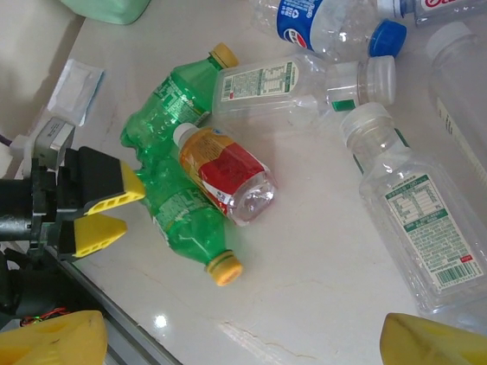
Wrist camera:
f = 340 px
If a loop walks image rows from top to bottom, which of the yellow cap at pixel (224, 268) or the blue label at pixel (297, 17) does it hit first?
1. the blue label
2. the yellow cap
1.
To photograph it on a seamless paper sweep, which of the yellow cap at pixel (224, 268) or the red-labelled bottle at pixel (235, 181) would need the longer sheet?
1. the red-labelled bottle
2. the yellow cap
1.
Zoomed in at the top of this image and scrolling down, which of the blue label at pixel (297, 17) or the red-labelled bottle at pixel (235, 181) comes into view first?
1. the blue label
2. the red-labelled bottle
1.
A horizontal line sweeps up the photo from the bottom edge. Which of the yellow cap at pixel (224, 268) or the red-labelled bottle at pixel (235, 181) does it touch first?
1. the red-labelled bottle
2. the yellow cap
2.
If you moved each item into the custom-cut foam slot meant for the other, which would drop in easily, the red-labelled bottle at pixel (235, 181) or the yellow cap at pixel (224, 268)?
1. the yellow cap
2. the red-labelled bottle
1.
